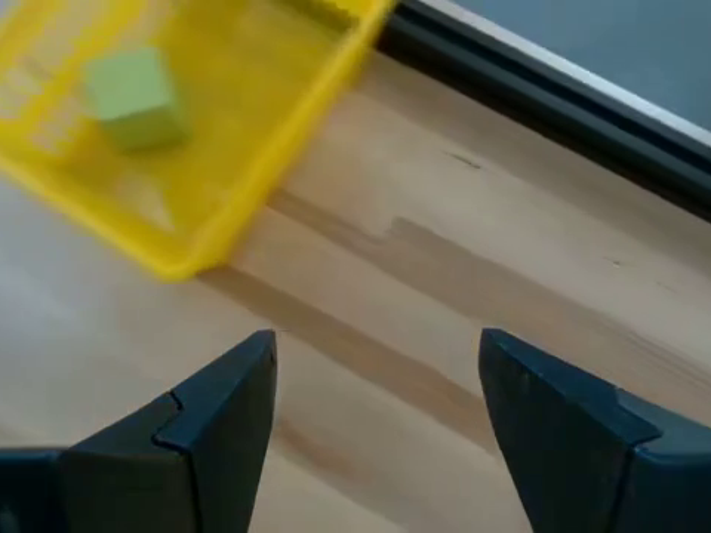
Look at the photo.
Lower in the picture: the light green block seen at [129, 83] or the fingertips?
the fingertips
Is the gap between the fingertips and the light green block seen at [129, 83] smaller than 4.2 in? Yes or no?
no
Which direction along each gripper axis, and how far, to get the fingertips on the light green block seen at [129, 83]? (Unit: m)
left 0.099 m; up 0.058 m; forward 0.121 m
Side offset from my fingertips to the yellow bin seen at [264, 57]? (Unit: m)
left 0.047 m
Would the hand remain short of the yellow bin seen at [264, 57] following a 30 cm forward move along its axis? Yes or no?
no
